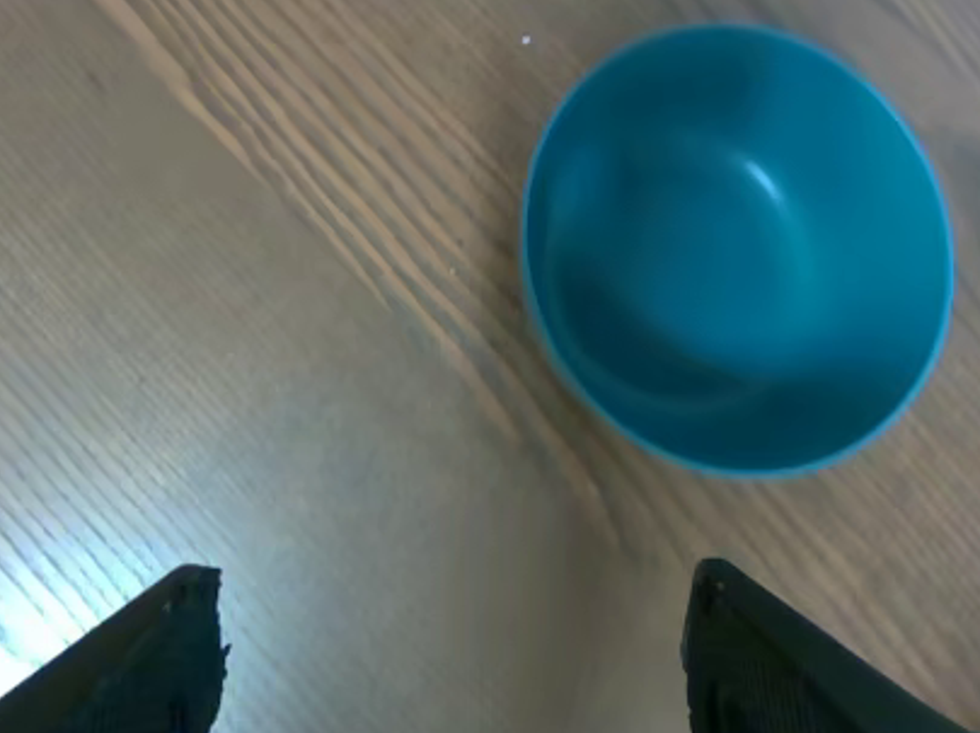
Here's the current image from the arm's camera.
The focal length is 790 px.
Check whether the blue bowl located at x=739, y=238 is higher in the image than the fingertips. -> yes
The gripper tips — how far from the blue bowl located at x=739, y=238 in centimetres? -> 30.0 cm
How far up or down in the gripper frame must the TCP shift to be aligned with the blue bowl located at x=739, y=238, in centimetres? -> 4.7 cm down
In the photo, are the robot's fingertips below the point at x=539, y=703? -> no
